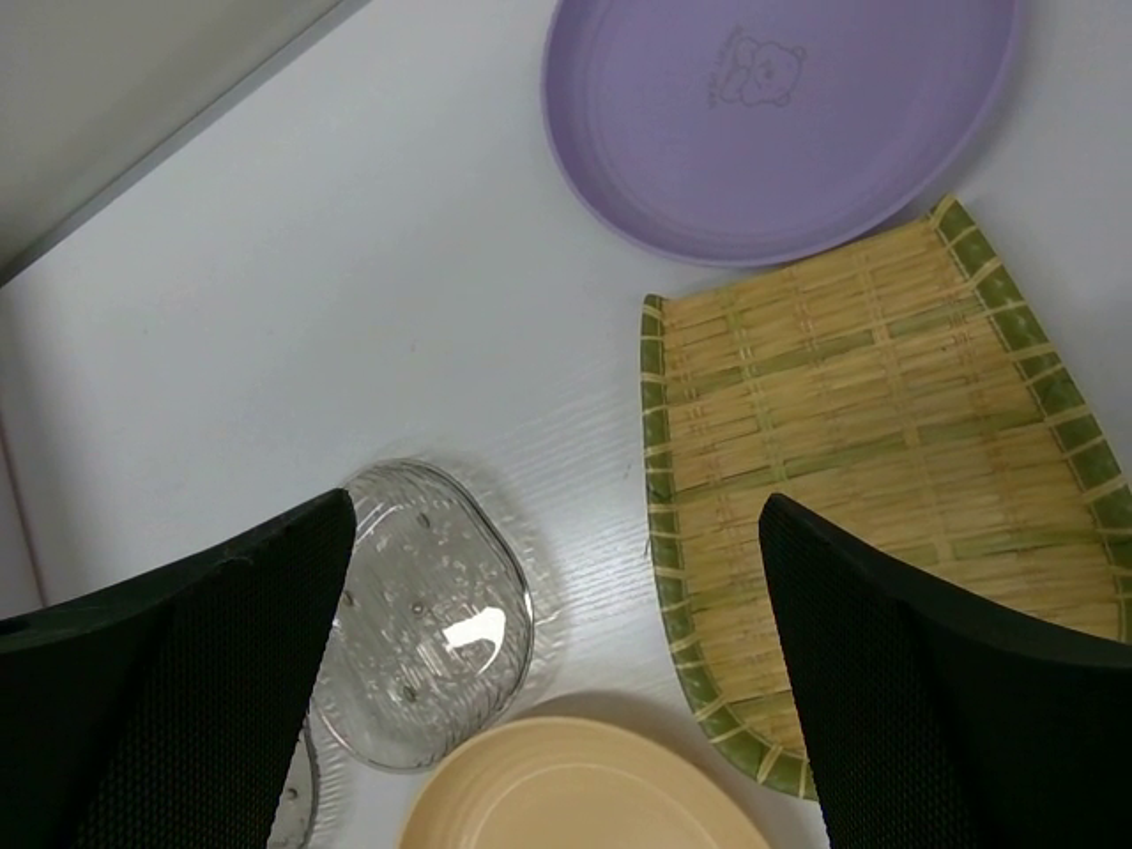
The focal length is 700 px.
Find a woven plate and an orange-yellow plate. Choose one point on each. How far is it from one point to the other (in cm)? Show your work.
Woven plate: pixel (878, 381), depth ≈ 27.4 cm
Orange-yellow plate: pixel (536, 782), depth ≈ 32.1 cm
Gap in the image plane ≈ 23.0 cm
Depth gap = 32.1 − 27.4 = 4.7 cm
Straight-line distance = √(gap in the image plane² + depth gap²) = √(23.0² + 4.7²) = 23.5 cm
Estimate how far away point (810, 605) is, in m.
0.115
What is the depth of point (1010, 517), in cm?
25.3
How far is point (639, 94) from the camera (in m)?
0.334
